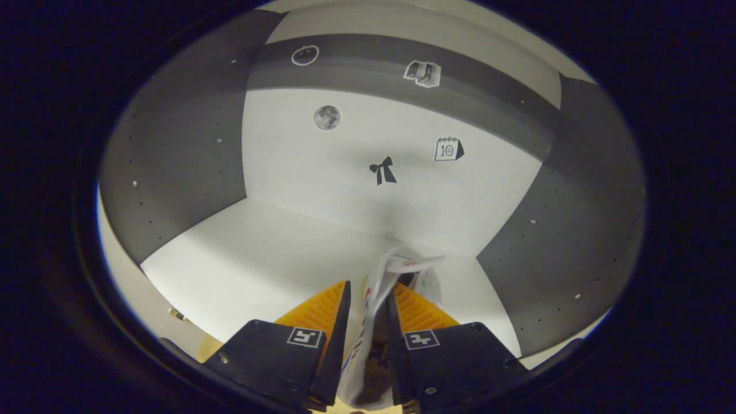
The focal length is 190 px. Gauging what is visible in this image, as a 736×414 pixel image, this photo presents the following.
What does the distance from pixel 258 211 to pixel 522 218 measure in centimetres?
45.0

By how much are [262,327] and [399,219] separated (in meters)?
0.261

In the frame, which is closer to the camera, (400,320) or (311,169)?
(400,320)

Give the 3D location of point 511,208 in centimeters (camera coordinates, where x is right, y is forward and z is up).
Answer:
(24.2, 24.3, 0.6)

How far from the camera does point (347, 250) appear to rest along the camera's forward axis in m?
0.269

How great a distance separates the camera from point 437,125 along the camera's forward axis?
0.642 feet

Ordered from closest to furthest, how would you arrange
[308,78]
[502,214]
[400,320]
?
[400,320] < [308,78] < [502,214]

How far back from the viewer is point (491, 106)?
0.160m

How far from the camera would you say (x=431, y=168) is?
0.235m

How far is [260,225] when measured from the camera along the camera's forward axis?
26.0 centimetres

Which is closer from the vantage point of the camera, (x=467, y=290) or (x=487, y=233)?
(x=467, y=290)

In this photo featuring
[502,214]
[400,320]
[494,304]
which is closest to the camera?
[400,320]

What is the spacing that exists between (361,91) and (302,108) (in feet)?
0.279

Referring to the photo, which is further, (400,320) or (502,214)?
(502,214)

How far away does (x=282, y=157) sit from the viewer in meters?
0.257

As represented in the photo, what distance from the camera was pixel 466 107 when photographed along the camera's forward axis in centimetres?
17.1

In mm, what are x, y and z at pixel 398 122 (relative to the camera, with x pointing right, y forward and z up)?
(38, 204, 126)

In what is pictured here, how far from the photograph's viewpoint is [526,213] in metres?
0.207

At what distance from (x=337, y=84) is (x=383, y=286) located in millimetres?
258

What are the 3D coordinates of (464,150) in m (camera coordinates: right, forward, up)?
(0.128, 0.209, 0.093)

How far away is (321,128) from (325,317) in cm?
24.2

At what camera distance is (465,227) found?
11.18 inches

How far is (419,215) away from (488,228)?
0.134 meters
